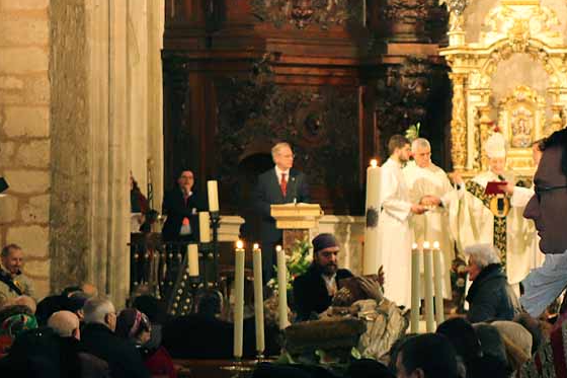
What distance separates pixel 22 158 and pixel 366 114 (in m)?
9.12

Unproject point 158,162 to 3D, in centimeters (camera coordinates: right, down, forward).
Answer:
(-162, -34, 2676)

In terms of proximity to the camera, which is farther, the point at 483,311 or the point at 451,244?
the point at 451,244

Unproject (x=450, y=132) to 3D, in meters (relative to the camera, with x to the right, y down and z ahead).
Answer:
(2.23, -0.76, 27.44)

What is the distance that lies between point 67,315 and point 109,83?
12.8 meters

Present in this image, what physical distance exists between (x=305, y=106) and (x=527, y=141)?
3.04m

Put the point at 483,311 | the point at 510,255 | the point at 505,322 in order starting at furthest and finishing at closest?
the point at 510,255 → the point at 483,311 → the point at 505,322

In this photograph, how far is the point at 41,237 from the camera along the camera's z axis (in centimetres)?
1938

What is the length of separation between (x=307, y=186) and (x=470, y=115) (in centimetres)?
251

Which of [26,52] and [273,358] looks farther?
[26,52]

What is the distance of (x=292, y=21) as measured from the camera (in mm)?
27561

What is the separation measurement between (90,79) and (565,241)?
60.6 ft

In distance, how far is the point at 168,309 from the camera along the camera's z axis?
63.7 feet

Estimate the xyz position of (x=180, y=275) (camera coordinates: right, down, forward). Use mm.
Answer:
(-1015, 851, 20299)

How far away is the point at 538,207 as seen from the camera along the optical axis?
12.4 ft

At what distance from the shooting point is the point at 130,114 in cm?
2510

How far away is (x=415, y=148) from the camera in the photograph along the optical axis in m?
21.0

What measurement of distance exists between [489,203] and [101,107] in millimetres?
4617

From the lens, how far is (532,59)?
27.1m

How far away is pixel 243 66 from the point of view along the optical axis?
27.0m

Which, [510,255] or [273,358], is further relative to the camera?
[510,255]

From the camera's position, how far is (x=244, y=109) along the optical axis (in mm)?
26919

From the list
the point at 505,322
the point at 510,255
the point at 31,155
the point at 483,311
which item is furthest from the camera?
the point at 510,255
